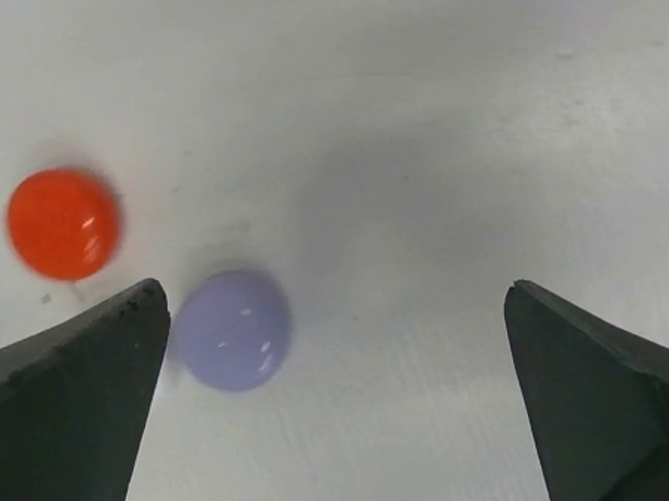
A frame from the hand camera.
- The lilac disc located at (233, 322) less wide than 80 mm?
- yes
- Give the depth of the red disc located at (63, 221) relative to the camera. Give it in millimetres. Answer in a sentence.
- The camera's distance to the red disc located at (63, 221) comes out to 239 mm.
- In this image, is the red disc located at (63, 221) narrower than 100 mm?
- yes
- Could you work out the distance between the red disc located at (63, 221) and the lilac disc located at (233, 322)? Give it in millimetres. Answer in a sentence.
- The segment joining the red disc located at (63, 221) and the lilac disc located at (233, 322) has a length of 84 mm.
